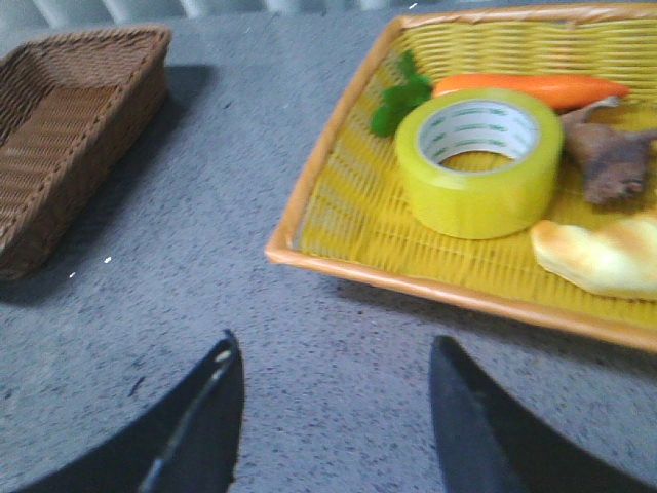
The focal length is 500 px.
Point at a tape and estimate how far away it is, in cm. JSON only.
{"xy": [500, 200], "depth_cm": 32.5}
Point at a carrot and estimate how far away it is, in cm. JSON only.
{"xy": [565, 91], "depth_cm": 38.4}
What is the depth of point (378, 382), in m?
0.315
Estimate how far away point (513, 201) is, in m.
0.327
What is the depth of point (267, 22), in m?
0.656
